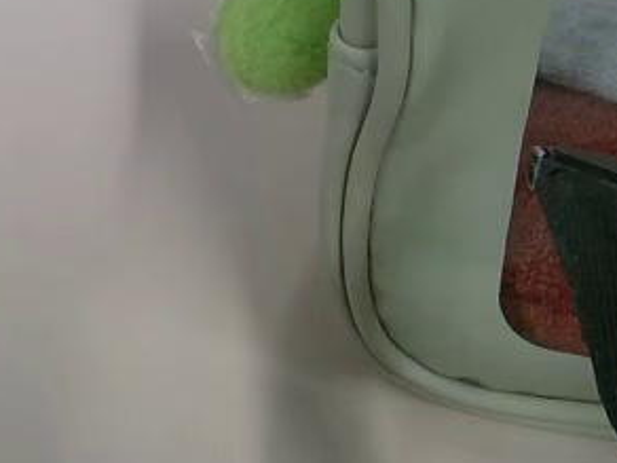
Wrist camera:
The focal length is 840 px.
From the lens, the surface at (197, 140) is about 8.3 in away.
Seen from the camera, of the surface at (106, 455) and the surface at (569, 214) the further one is the surface at (106, 455).
The surface at (372, 180) is at a depth of 5.6 in.
